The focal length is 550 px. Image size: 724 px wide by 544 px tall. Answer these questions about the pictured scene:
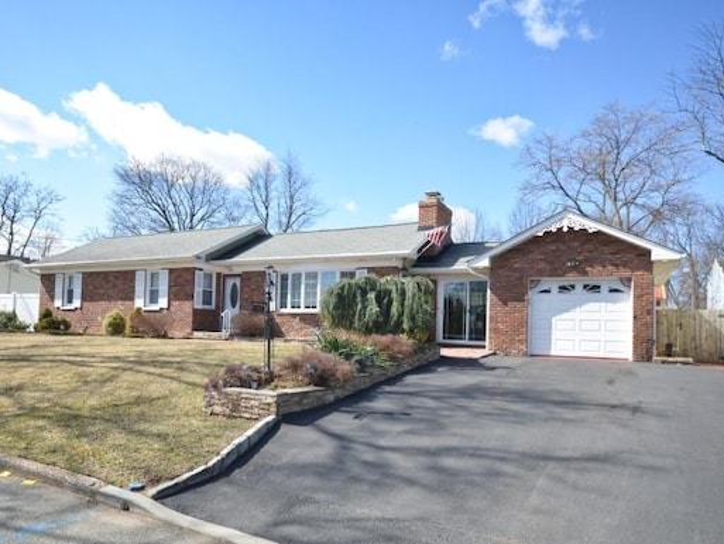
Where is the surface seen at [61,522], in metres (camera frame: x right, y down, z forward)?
(-2.71, 2.25, 4.96)

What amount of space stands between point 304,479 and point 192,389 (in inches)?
159

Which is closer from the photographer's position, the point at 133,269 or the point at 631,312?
the point at 631,312

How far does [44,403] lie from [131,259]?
48.9ft

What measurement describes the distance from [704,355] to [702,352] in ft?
0.37

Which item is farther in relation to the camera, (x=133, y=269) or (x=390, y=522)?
(x=133, y=269)

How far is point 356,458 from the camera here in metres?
6.71

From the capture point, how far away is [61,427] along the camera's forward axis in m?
7.45

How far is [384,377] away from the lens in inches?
447

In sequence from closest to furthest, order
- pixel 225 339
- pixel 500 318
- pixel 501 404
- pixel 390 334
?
pixel 501 404
pixel 390 334
pixel 500 318
pixel 225 339

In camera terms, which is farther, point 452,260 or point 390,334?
point 452,260

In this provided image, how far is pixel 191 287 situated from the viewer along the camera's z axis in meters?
21.4

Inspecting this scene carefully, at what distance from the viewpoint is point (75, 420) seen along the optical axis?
25.4 ft

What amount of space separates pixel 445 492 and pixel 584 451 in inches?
83.3

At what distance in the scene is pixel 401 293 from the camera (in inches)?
556

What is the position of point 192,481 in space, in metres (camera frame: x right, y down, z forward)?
(-1.82, 2.24, 5.92)

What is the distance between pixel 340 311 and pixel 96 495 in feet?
29.4

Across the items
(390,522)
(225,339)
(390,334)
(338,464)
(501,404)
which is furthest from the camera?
(225,339)

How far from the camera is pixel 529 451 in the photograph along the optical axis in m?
6.70

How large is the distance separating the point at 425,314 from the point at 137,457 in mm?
9003

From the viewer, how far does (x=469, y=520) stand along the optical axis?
16.4ft

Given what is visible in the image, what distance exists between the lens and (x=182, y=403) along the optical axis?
867 cm

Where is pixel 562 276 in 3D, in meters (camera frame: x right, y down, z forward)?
(5.70, 0.12, 15.70)
